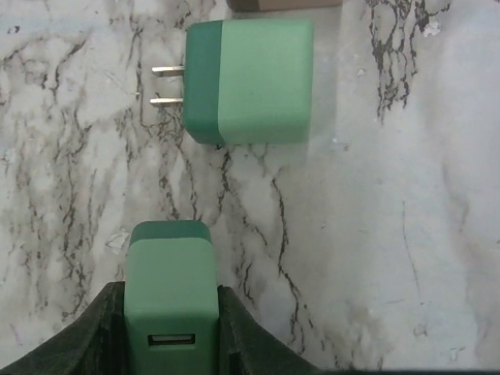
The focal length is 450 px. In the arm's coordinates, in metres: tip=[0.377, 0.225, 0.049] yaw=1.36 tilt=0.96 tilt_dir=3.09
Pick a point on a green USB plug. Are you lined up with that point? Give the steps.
Green USB plug: at (170, 318)
Going straight down, the gripper lands at: (174, 295)
Offset right in the image ~ 0.008 m
Offset up in the image ~ -0.004 m
Image right, in the arm's axes = (cos(yaw), sin(yaw)) = (cos(1.36), sin(1.36)) = (0.209, 0.978)
Image up, in the arm's axes = (-sin(yaw), cos(yaw)) = (-0.978, 0.209)
Move = offset right * image right + offset up * image up = 0.008 * (0.209, 0.978) + (-0.004) * (-0.978, 0.209) = (0.006, 0.007) m
Goal = tip + move = (0.377, 0.225) + (0.006, 0.007) = (0.383, 0.232) m
Length of the move = sqrt(0.006**2 + 0.007**2) = 0.009 m
Lined up (within 0.02 m)? 0.009 < 0.02, so yes
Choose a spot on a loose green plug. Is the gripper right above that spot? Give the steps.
Loose green plug: at (248, 81)
Going straight down, the gripper lands at: (174, 295)
Offset right in the image ~ 0.025 m
Offset up in the image ~ 0.073 m
Image right, in the arm's axes = (cos(yaw), sin(yaw)) = (cos(1.36), sin(1.36)) = (0.209, 0.978)
Image up, in the arm's axes = (-sin(yaw), cos(yaw)) = (-0.978, 0.209)
Move = offset right * image right + offset up * image up = 0.025 * (0.209, 0.978) + 0.073 * (-0.978, 0.209) = (-0.066, 0.040) m
Goal = tip + move = (0.377, 0.225) + (-0.066, 0.040) = (0.311, 0.265) m
Length of the move = sqrt((-0.066)**2 + 0.040**2) = 0.077 m
Lined up (within 0.02 m)? 0.077 >= 0.02, so no
